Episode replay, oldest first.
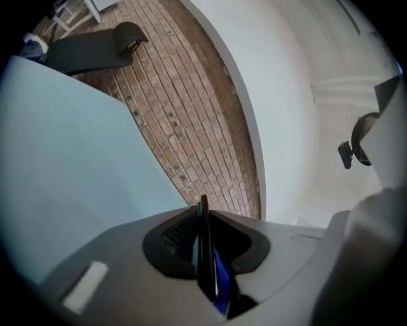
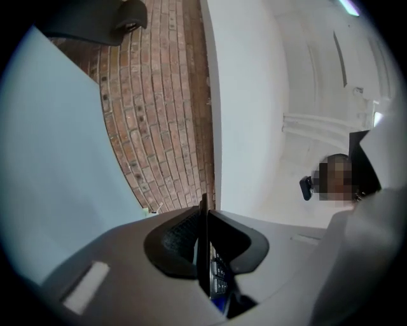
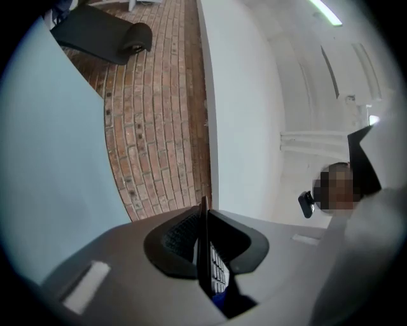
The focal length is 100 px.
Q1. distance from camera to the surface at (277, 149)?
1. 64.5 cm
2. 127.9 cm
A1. 2

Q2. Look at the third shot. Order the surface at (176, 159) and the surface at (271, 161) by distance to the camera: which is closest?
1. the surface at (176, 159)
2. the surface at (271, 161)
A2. 1

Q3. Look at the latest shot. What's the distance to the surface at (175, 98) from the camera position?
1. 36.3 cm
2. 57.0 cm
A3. 2

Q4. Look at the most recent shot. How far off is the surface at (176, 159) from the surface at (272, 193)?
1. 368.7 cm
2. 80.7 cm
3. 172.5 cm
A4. 3

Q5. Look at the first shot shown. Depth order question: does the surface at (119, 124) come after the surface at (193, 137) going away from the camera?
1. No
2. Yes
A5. 1

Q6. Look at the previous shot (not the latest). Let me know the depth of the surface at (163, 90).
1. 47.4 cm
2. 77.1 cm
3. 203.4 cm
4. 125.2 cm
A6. 1

